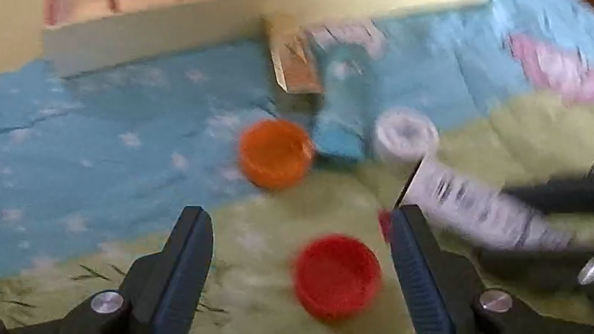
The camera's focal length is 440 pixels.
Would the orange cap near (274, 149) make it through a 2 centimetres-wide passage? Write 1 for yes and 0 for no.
0
